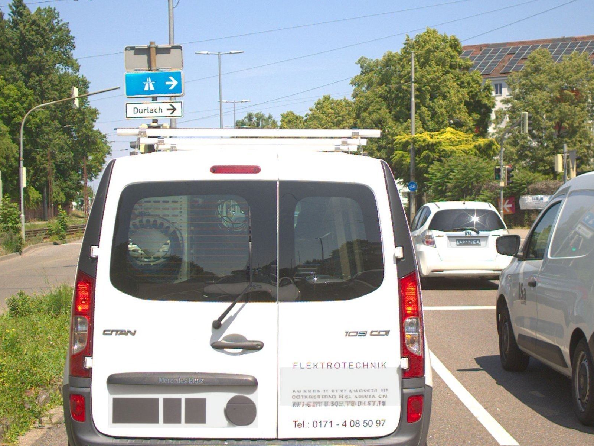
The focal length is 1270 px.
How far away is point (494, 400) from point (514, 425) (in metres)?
0.98

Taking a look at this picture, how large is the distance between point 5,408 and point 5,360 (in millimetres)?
1759

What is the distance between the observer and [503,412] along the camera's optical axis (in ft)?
30.6

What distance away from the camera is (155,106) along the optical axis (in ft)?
85.8

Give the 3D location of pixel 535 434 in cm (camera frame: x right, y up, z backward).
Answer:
(160, -140, -853)

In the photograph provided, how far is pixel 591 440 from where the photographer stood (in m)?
8.30

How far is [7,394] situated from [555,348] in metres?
4.08

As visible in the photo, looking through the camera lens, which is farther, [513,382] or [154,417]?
[513,382]

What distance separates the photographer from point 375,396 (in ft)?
18.5

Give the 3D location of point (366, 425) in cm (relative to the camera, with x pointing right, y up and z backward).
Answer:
(31, -89, -563)

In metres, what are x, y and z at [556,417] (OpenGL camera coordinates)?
(1.87, -1.38, -9.15)

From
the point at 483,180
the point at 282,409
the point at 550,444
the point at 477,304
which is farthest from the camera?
the point at 483,180

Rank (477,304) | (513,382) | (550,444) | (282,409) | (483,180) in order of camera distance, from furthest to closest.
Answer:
(483,180) → (477,304) → (513,382) → (550,444) → (282,409)

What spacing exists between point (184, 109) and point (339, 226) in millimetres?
20267

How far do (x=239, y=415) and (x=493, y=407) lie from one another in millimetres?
4309

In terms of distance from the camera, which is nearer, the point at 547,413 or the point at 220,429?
the point at 220,429

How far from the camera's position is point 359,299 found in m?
5.65

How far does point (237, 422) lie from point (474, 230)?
15667 mm

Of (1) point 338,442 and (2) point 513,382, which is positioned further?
(2) point 513,382

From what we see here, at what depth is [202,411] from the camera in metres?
5.60

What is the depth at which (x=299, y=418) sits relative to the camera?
18.4 ft

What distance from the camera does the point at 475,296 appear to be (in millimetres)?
20168

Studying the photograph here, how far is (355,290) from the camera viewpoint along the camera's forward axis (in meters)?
6.15
